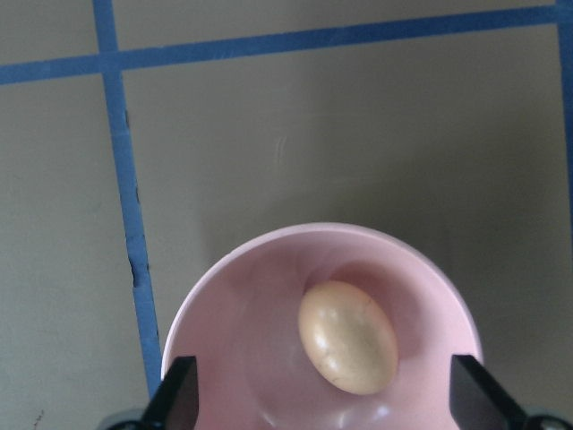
Tell me how far into the scene the point at (174, 212) sits, measured from the camera.
Approximately 21.8 cm.
Tell me how far into the scene the point at (263, 41) sits, measured from the camera.
Approximately 21.2 cm.
Tell me how far into the scene the point at (247, 261) sits, measured from the camera.
Approximately 17.7 cm.
Tell me how far into the scene the point at (382, 56) sits, measured from the camera.
Approximately 21.4 cm.
Tell me how far into the scene the point at (264, 20) sits, measured from the camera.
Approximately 21.1 cm.
Tell me how far into the scene the point at (58, 109) sits, measured from the camera.
Approximately 21.2 cm.
what is distance between the point at (264, 20) and the point at (409, 381)
Straight line: 19.7 cm.
